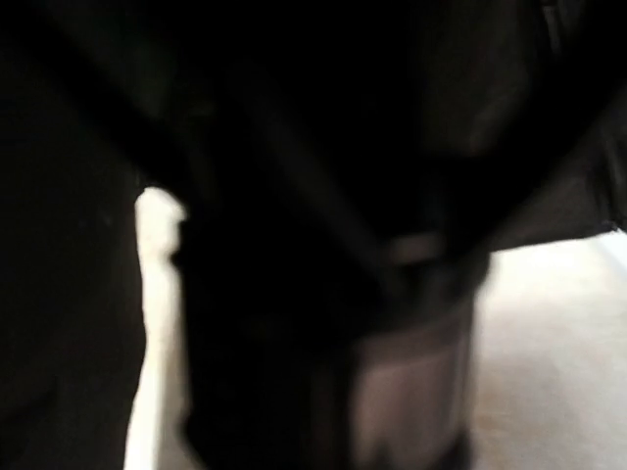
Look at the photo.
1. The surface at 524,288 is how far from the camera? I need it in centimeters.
Depth: 45 cm.
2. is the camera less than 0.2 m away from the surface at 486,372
no
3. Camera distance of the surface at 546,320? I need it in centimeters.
Its depth is about 42 cm.
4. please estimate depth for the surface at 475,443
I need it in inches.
13 in or so.
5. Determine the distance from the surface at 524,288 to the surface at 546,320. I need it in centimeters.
Approximately 4 cm.
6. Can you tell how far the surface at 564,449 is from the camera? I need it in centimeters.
I'd say 33 cm.
